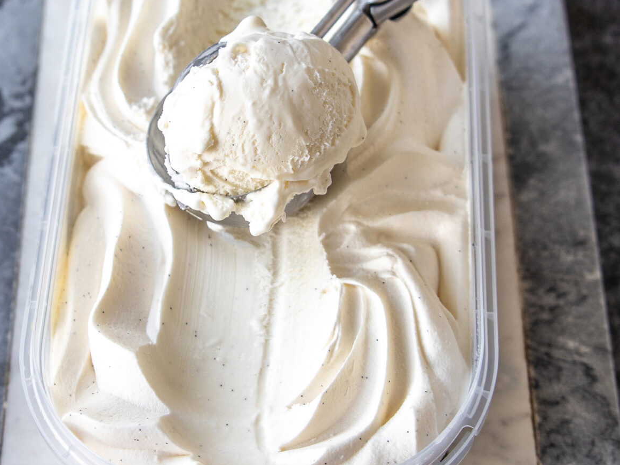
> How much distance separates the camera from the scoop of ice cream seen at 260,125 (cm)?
35.8 cm.
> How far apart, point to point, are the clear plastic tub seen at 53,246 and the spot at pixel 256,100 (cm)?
7.3 cm.
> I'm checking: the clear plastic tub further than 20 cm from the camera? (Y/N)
Y.
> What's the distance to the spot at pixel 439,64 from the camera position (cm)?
41.1 cm.
